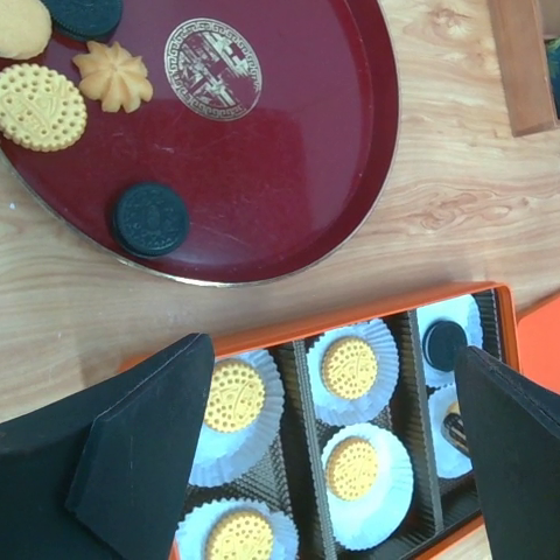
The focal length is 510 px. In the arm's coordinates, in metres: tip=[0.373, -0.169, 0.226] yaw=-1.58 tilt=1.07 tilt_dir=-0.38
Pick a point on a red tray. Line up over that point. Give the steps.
Red tray: pixel (296, 140)
Where the gripper would land: (151, 333)
Offset right in the image ≈ 0.099 m
Offset up in the image ≈ 0.148 m
Image right, in the arm's axes = (cos(yaw), sin(yaw)) = (cos(-1.58), sin(-1.58)) = (-0.009, -1.000)
Image up, in the arm's axes = (-sin(yaw), cos(yaw)) = (1.000, -0.009)
Move = offset right · image right + offset up · image up = 0.099 · (-0.009, -1.000) + 0.148 · (1.000, -0.009) = (0.147, -0.100) m
New position = tip + move = (0.373, -0.169) + (0.147, -0.100) = (0.520, -0.269) m
Length of the move = √(0.147² + (-0.100)²) = 0.178 m
Lined up to begin with (within 0.02 m)? 0.178 ≥ 0.02, so no
